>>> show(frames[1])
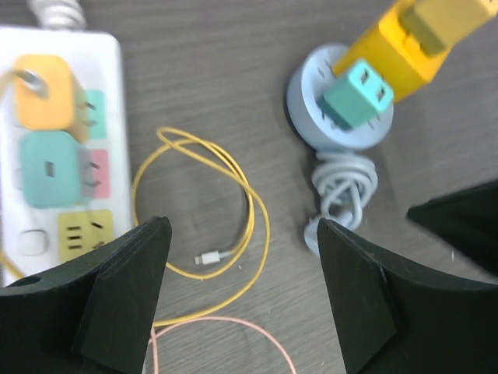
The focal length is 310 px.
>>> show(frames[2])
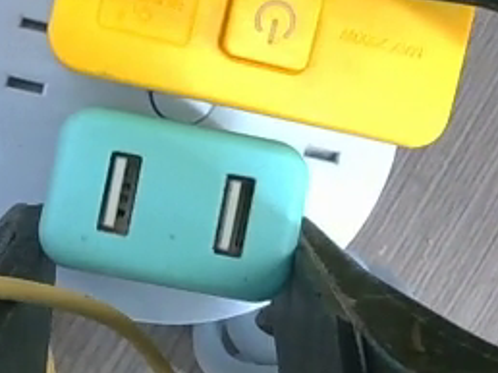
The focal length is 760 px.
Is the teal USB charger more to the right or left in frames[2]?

left

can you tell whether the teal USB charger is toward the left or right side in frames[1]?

right

